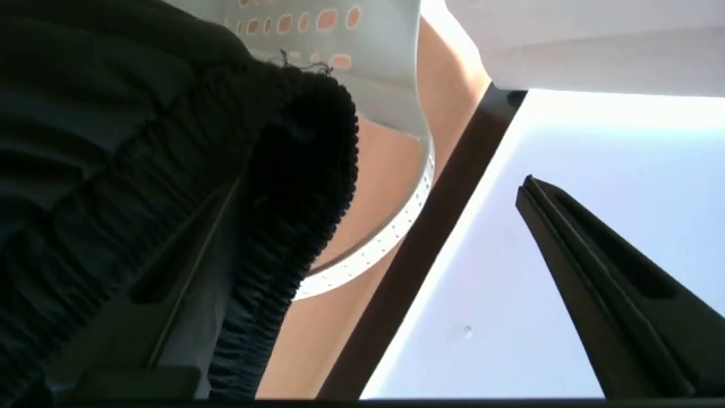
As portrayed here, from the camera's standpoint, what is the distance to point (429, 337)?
65.6 cm

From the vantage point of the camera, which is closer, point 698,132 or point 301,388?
point 698,132

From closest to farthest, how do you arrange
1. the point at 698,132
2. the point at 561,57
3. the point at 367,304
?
the point at 698,132, the point at 561,57, the point at 367,304

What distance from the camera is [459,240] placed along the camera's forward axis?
0.698 m

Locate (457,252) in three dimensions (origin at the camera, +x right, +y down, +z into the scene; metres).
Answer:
(0.182, 0.087, 0.691)

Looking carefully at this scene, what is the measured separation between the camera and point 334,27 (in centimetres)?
27.8

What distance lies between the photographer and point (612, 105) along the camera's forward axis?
617mm

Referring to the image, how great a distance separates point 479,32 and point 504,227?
375 millimetres

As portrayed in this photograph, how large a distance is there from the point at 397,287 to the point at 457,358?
0.186m

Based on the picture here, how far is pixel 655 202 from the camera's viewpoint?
0.512 m

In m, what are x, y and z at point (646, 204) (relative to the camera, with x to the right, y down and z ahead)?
(0.408, -0.002, 0.518)

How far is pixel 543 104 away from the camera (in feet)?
2.336

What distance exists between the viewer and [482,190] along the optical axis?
2.348ft

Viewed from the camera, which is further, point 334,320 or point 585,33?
point 334,320

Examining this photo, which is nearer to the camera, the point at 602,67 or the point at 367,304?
the point at 602,67

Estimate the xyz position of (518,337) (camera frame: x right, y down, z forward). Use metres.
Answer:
(0.240, 0.199, 0.556)

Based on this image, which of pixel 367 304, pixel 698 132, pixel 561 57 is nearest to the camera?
pixel 698 132

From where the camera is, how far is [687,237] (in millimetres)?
470

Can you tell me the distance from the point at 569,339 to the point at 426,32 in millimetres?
568

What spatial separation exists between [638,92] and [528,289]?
36.8cm

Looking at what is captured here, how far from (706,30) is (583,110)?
0.207m

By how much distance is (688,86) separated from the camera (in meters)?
0.527

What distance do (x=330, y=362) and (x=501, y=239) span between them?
42.0cm
